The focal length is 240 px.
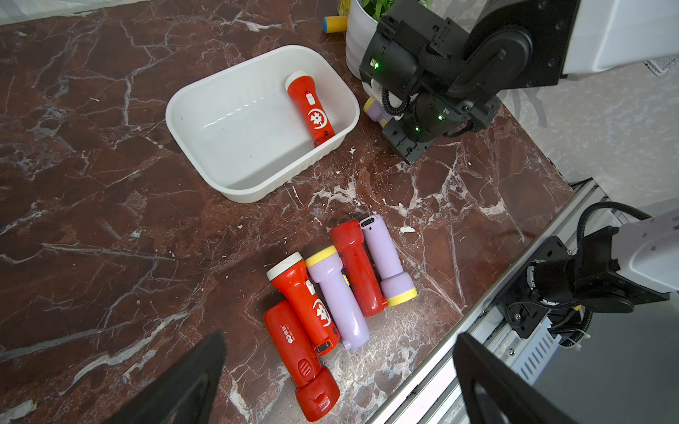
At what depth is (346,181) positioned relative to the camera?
396 millimetres

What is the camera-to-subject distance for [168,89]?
370 millimetres

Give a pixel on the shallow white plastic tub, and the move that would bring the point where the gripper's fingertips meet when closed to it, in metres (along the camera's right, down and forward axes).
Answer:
[173, 121], offset (-0.205, -0.155, 0.201)

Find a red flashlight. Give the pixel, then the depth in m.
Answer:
[311, 106], 0.378 m

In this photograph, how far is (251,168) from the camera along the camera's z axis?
361 millimetres

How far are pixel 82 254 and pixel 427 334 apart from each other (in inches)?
18.04

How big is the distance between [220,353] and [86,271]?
0.310m

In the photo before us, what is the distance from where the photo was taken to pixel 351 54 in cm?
43.9

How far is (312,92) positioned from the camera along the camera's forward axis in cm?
38.3

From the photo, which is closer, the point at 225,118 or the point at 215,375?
the point at 215,375

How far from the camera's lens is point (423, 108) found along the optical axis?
0.264m

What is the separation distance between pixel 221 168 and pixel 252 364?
25.1 centimetres

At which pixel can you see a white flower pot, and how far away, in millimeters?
(358,40), 401 millimeters

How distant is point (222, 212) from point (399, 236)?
0.888ft

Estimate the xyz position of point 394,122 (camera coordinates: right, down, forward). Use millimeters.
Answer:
(81, -118, 340)

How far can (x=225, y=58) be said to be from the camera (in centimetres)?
41.2

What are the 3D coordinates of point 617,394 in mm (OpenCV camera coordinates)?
(462, 284, 391)

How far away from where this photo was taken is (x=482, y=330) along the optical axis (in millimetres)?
371

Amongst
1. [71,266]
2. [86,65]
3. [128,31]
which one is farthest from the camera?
[128,31]
